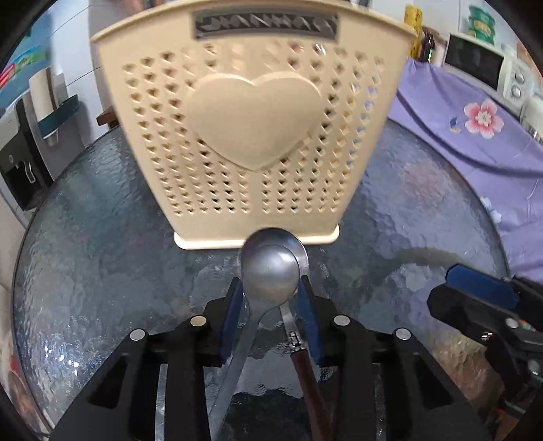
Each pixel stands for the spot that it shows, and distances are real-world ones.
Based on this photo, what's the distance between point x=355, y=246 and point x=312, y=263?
The distance separating point x=355, y=246 and point x=312, y=263 is roughly 4.2 cm.
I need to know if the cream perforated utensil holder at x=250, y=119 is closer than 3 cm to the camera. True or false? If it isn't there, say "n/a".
False.
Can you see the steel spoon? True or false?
True.
